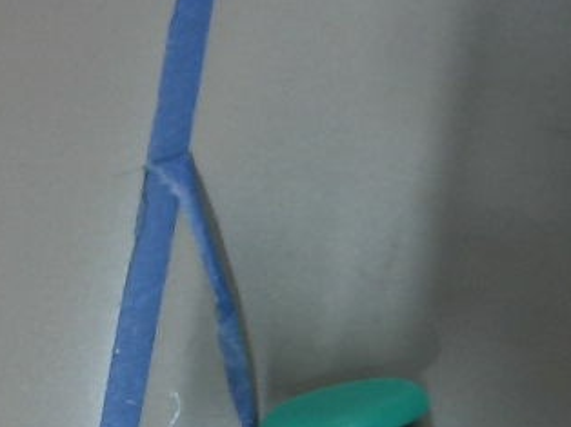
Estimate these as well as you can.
- Depth reading at the point at (493, 380)?
[A] 0.201 m [B] 0.101 m
- A
- In this image, is the point at (459, 266) over 0.15 m away from the camera?
[A] Yes [B] No
- A
- Distance from the point at (508, 358) to the point at (459, 266)?
[A] 0.026 m [B] 0.051 m
- A
- Give me the direct distance from the point at (493, 380) to the point at (222, 375).
[A] 0.040 m [B] 0.067 m [C] 0.023 m [D] 0.014 m
- B
